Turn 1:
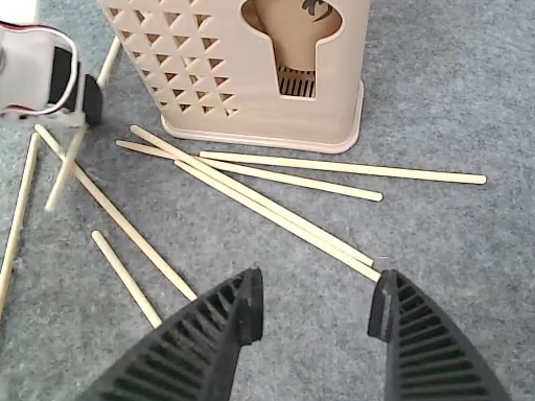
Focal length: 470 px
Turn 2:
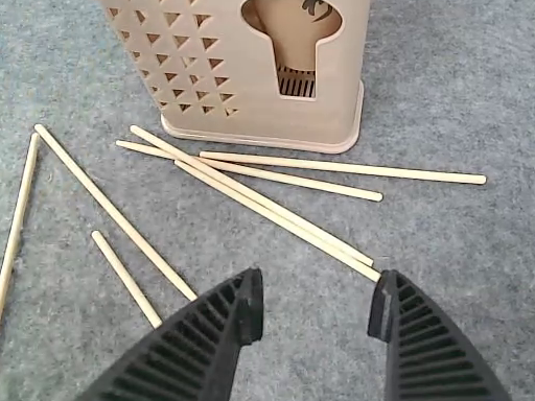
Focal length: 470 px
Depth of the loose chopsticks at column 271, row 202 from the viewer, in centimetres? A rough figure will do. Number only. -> 31
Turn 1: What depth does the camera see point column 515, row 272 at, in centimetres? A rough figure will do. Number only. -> 28
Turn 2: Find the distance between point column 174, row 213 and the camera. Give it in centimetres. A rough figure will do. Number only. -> 32
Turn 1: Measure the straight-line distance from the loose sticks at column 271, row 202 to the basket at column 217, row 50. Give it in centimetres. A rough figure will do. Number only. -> 10
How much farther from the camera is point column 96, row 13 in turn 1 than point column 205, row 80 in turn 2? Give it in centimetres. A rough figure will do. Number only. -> 13
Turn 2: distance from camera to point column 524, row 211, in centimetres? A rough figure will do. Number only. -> 29
